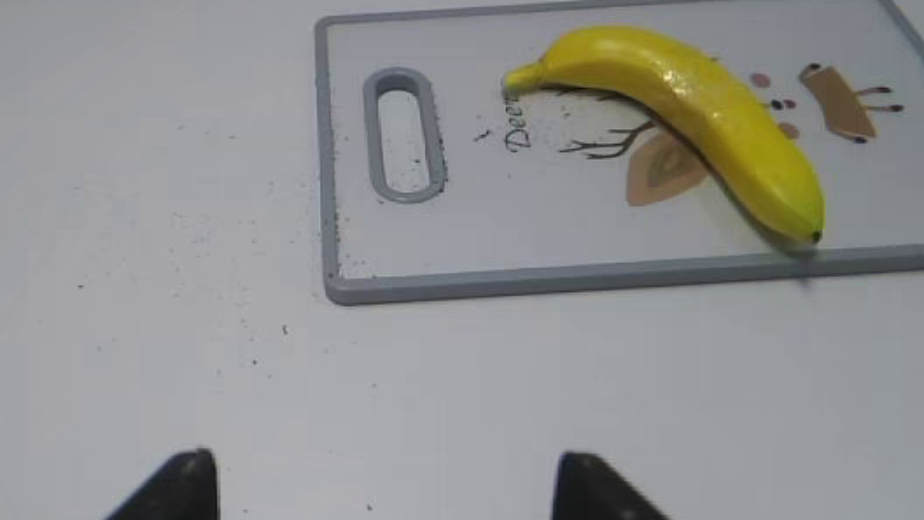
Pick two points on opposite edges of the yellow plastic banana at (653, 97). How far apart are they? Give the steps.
True size: about 16.2 cm
Edge pixels: (553, 45), (818, 183)
Apparent size = sqrt((818 - 553)^2 + (183 - 45)^2) = 299 px
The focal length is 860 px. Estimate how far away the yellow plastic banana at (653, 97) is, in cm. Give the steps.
Depth = focal length * true size / apparent size = 860 * 16.2 / 299 = 46.6 cm
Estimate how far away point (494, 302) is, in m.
0.426
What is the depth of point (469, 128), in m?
0.494
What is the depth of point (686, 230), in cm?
43.6
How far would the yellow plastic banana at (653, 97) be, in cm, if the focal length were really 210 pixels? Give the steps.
Depth = focal length * true size / apparent size = 210 * 16.2 / 299 = 11.4 cm
